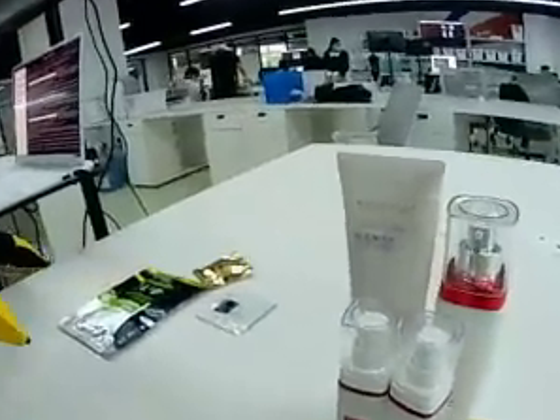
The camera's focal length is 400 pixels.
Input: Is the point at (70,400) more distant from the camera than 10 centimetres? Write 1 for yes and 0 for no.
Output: 1
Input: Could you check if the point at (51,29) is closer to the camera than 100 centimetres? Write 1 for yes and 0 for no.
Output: 1
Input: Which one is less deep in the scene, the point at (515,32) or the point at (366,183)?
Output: the point at (366,183)
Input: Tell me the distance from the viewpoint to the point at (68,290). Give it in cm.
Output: 49.2 centimetres
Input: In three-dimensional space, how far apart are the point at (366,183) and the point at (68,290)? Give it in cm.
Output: 45.6 centimetres
